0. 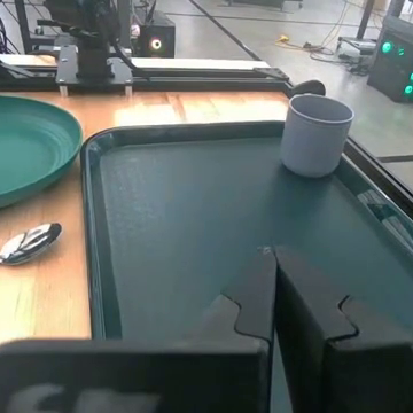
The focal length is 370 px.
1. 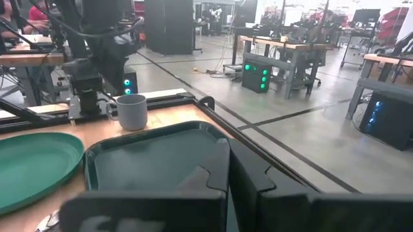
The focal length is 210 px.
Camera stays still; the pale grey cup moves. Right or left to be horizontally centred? Right.
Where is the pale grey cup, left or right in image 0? Right.
